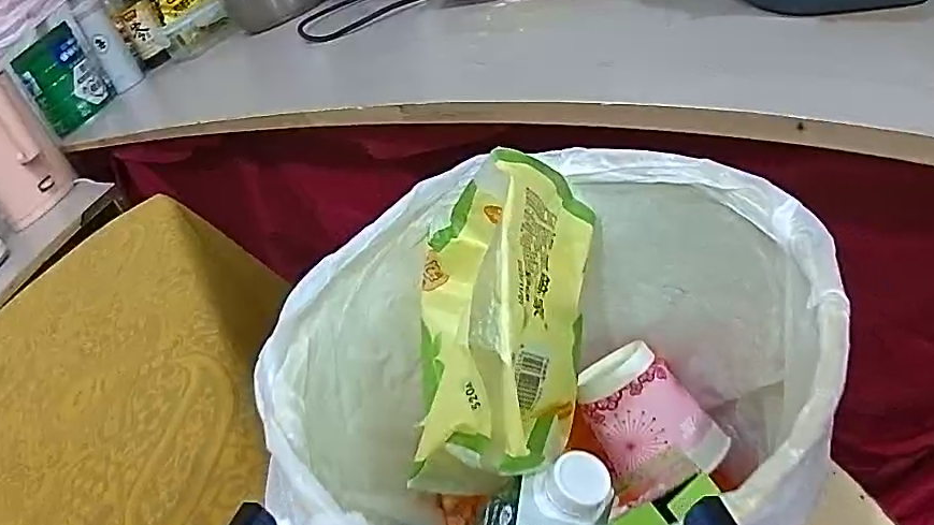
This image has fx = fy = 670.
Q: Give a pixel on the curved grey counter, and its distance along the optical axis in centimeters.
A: (585, 63), 41cm
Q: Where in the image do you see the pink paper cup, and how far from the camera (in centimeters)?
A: (649, 423), 37cm
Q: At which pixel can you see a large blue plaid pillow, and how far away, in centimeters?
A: No large blue plaid pillow in view
